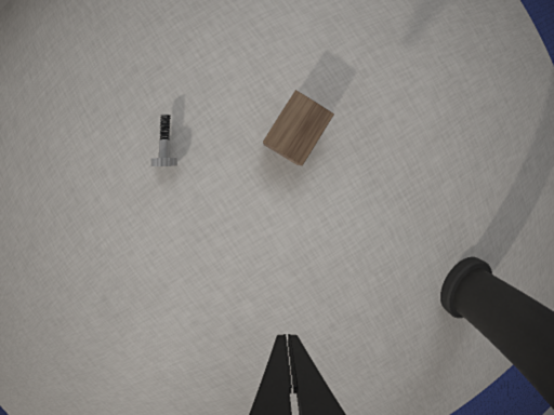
A string stretched from the spot at x=41, y=105 to the block at x=298, y=129 would measure 35.1 centimeters.
Taking depth into account, the bolt at x=165, y=145 and the spot at x=122, y=128 are 7.1 centimeters apart.
From the camera's viewpoint, the farther of the bolt at x=165, y=145 and the spot at x=437, y=215 is the spot at x=437, y=215.
Out of the spot at x=228, y=398 and the spot at x=41, y=105, closest to the camera is the spot at x=41, y=105.
